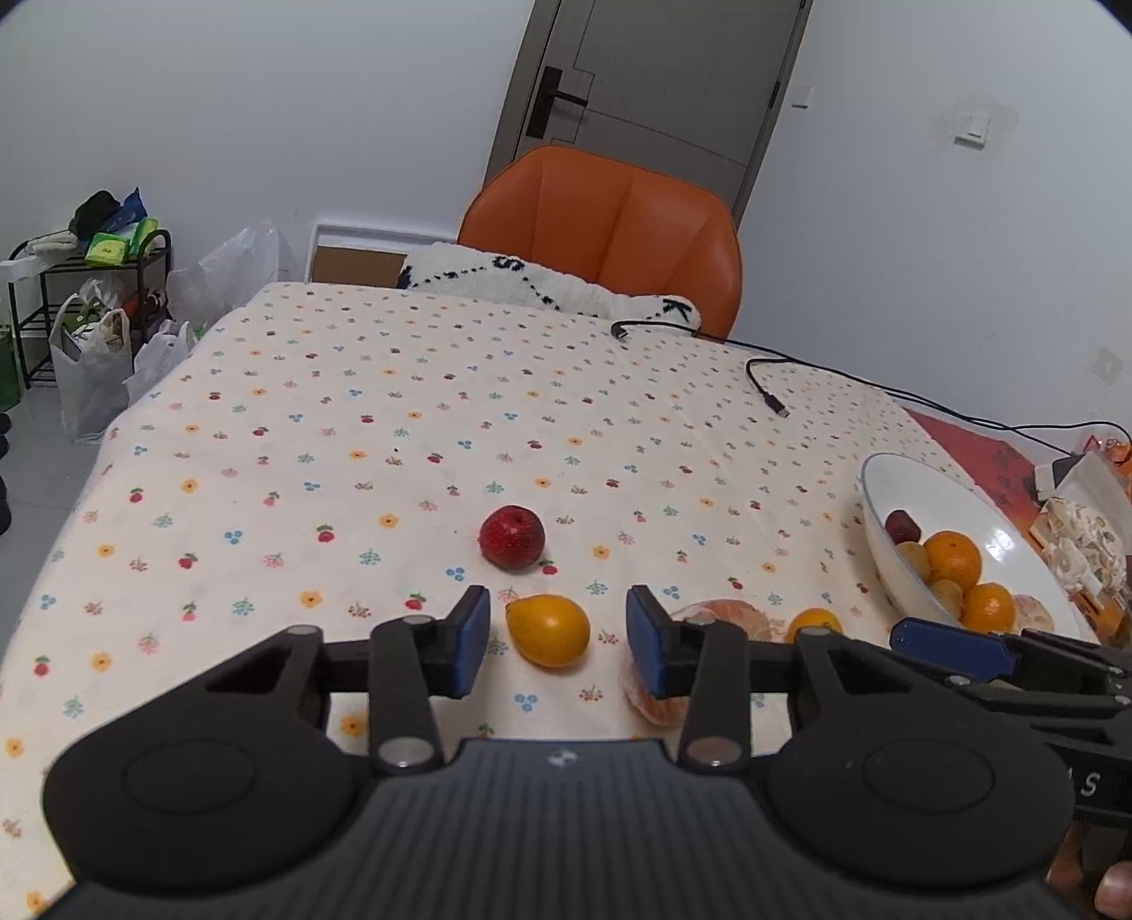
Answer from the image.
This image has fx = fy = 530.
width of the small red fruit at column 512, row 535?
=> approximately 0.027 meters
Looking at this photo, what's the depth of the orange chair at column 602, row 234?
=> approximately 0.869 meters
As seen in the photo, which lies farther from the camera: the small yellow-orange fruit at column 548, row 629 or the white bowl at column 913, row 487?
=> the white bowl
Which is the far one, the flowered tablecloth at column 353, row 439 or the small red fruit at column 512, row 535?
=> the flowered tablecloth
